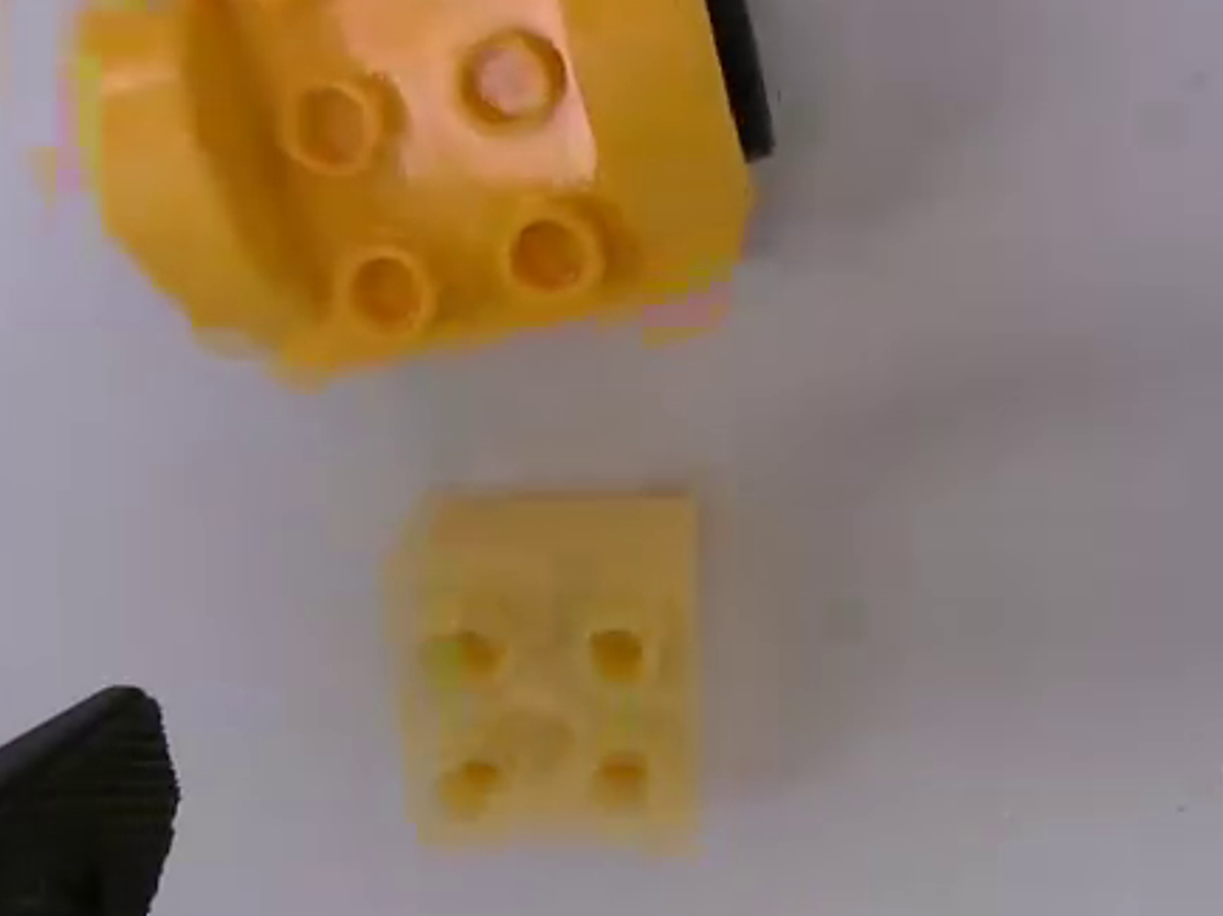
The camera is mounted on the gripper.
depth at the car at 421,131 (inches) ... 4
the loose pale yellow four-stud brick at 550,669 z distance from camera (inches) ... 5
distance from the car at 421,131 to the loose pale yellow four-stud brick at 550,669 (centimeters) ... 6
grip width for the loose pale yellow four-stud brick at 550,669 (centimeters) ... 3
